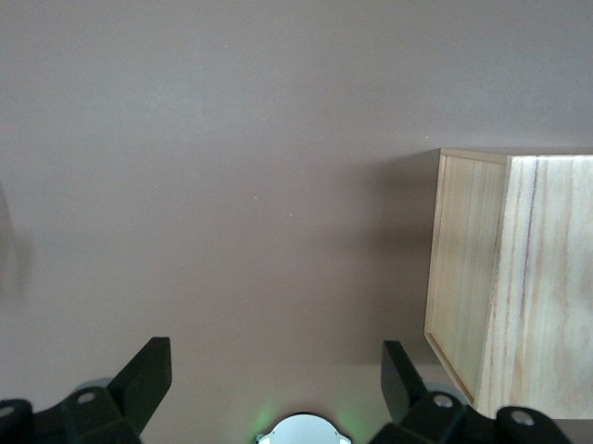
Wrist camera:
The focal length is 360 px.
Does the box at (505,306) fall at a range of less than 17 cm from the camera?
No.
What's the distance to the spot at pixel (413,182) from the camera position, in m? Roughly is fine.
0.61
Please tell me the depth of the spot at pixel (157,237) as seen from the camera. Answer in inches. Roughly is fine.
25
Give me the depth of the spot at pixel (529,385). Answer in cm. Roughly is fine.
46
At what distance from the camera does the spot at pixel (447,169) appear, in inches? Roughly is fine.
23
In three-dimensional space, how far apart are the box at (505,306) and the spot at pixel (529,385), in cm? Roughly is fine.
12
